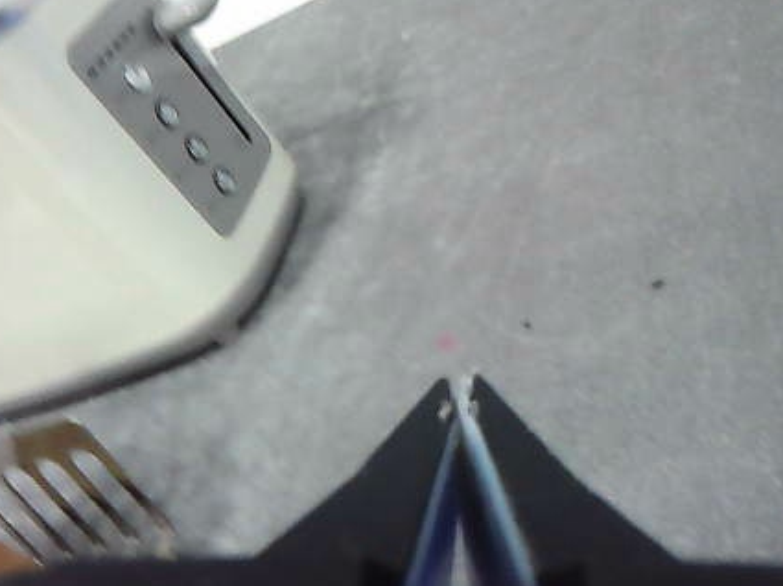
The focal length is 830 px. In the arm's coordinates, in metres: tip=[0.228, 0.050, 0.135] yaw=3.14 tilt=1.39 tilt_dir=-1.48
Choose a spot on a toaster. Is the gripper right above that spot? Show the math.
Toaster: at (32, 223)
Going straight down, the gripper lands: below the picture
Gap right in the picture ≈ -0.209 m
Gap up in the picture ≈ 0.217 m
Picture right, in the arm's axes = (cos(yaw), sin(yaw)) = (cos(3.14), sin(3.14)) = (-1.000, 0.002)
Picture up, in the arm's axes = (-sin(yaw), cos(yaw)) = (-0.002, -1.000)
Move = gap right × picture right + gap up × picture up = -0.209 × (-1.000, 0.002) + 0.217 × (-0.002, -1.000) = (0.209, -0.217) m
Target = tip + move = (0.228, 0.050) + (0.209, -0.217) = (0.437, -0.167) m
Length of the move = √(0.209² + (-0.217)²) = 0.301 m
Lined up (within 0.02 m)? 0.301 ≥ 0.02, so no
